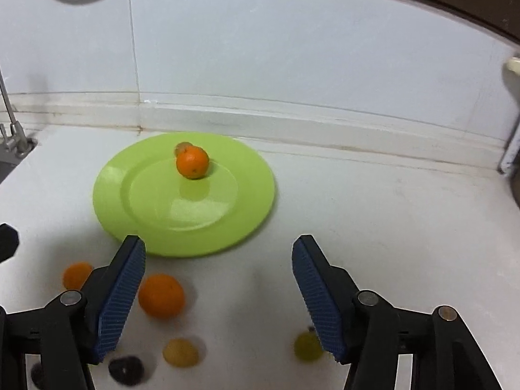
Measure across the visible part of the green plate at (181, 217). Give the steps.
Real size ≈ 21.3 cm
Edge pixels: (93, 194), (274, 194)
Size in pixels = 274 − 93 = 181 px
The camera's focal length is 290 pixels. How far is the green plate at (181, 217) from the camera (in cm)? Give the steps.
Depth = focal length × real size / size in pixels = 290 × 21.3 / 181 = 34.1 cm
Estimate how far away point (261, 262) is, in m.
0.279
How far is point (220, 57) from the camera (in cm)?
40.6
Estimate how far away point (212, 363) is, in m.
0.196
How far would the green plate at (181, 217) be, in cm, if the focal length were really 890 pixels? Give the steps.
Depth = focal length × real size / size in pixels = 890 × 21.3 / 181 = 104.7 cm
